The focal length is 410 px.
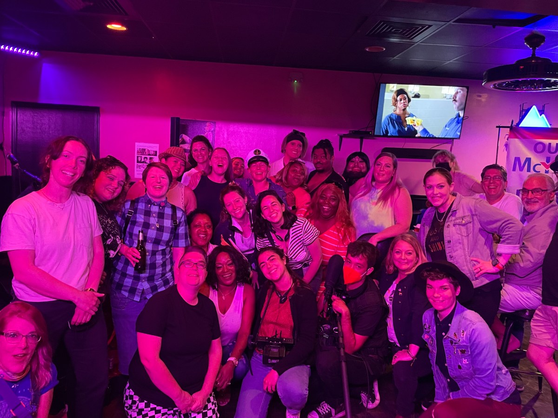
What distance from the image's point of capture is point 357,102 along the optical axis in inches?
244

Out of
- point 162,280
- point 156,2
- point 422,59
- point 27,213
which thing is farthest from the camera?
point 422,59

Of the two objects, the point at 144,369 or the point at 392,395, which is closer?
the point at 144,369

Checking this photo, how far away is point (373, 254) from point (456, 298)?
61cm

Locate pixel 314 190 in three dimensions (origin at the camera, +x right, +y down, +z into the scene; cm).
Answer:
(38, -20, 440)

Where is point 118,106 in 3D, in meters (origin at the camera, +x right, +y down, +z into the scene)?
(-2.35, -1.50, 6.00)

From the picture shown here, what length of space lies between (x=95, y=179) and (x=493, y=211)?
8.97 feet

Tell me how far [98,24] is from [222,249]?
3.25m

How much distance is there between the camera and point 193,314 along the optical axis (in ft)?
7.86

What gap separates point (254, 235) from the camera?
3227mm

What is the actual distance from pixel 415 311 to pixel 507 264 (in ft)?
3.15

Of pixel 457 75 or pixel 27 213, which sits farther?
pixel 457 75

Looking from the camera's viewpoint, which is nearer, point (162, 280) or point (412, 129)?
point (162, 280)

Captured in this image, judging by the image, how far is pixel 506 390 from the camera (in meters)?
2.37

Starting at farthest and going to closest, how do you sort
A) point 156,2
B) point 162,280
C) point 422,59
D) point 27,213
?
point 422,59 → point 156,2 → point 162,280 → point 27,213

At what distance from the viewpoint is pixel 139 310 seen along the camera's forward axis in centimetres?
282

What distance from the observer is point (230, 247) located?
2918mm

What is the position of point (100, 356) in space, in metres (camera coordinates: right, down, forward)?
(-1.01, 0.83, 2.31)

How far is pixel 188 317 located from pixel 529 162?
18.2 feet

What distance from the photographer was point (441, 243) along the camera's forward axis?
9.78 feet

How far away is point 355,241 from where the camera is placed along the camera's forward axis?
129 inches

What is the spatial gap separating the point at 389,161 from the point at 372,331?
4.73ft

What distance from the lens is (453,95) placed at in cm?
591
